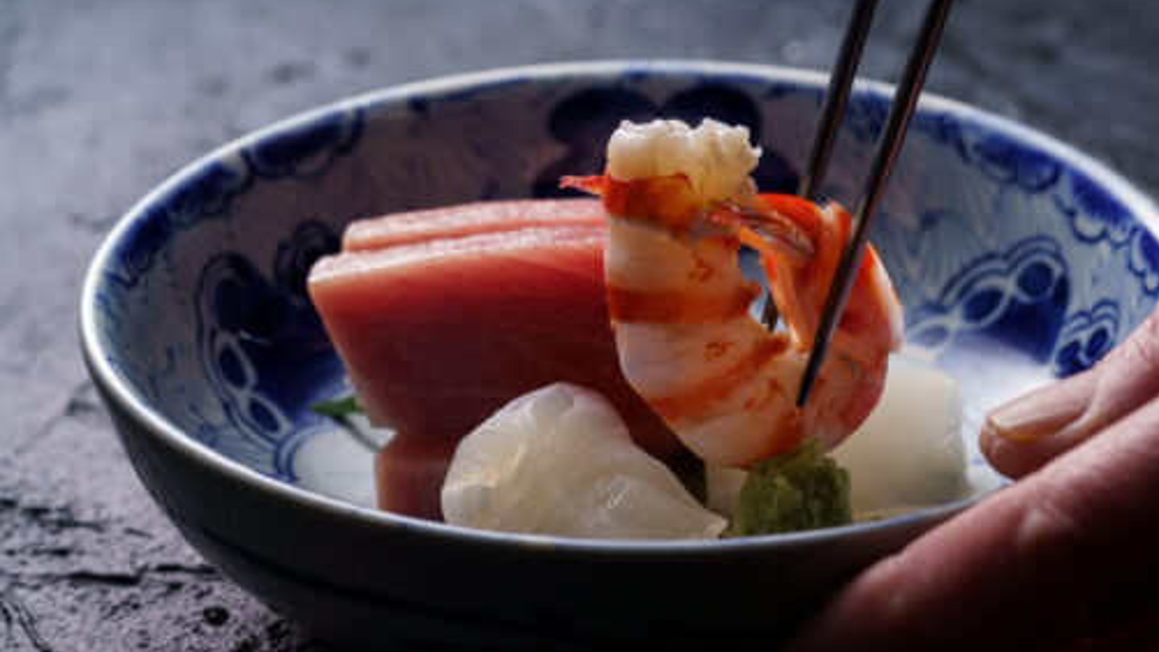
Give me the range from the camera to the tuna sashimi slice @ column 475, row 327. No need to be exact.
~28 centimetres
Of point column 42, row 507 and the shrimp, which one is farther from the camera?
Point column 42, row 507
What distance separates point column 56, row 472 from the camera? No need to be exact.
~31 centimetres
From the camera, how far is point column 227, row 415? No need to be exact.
~29 centimetres
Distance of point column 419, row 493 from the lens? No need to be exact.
~27 centimetres
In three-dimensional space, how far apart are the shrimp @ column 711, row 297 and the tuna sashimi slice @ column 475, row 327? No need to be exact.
~5 centimetres
